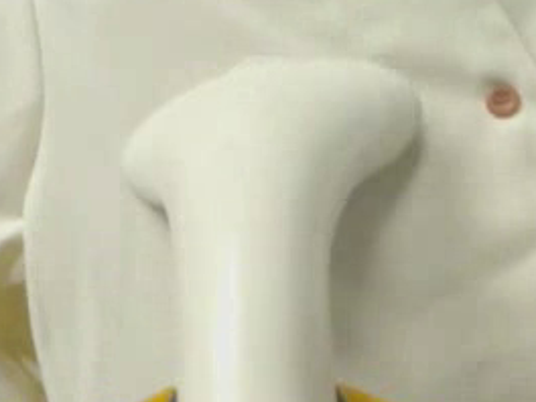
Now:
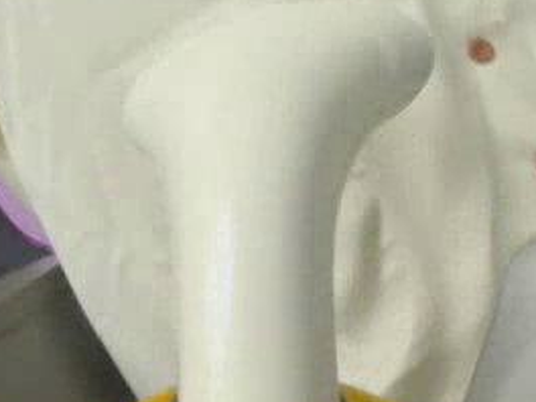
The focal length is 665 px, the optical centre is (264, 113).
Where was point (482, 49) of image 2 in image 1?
out of view
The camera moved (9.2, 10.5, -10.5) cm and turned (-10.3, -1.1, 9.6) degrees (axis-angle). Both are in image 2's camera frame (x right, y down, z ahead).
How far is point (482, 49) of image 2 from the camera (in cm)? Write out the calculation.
Same point in image 1: out of view, so can't triangulate
Depth by eye ≈ 32.4 cm
